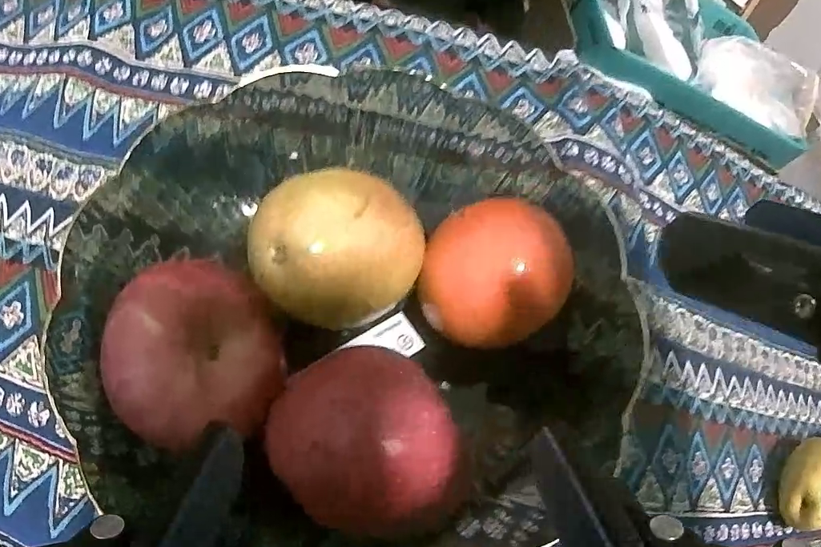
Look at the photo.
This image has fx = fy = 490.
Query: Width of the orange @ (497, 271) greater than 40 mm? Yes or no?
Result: Yes
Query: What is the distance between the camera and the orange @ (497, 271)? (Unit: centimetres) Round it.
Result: 18 cm
